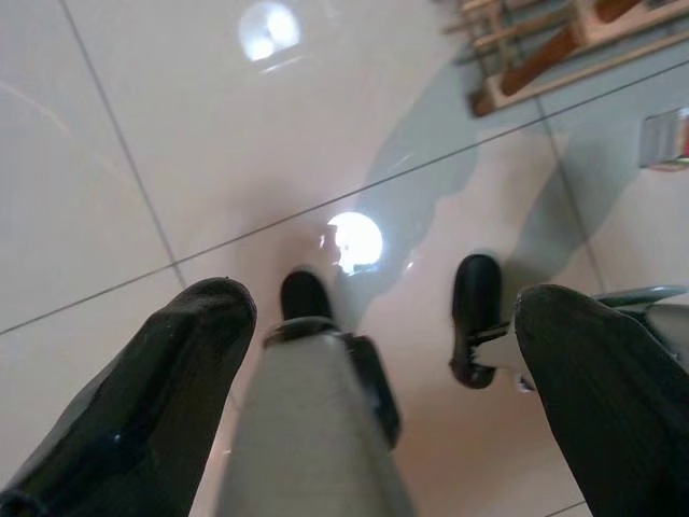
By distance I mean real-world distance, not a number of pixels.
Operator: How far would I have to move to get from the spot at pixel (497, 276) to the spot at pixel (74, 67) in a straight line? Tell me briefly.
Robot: About 68.3 centimetres apart.
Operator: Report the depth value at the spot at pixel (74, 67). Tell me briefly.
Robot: Looks like 60.2 centimetres.
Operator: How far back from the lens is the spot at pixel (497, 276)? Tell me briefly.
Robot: Estimated at 64.9 centimetres.
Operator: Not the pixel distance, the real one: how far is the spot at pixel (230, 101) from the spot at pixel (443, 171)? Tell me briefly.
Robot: Just about 32.4 centimetres.
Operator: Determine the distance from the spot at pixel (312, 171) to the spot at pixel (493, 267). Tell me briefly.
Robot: Estimated: 30.4 centimetres.
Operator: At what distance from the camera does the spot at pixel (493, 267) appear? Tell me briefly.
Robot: The depth is 64.7 centimetres.
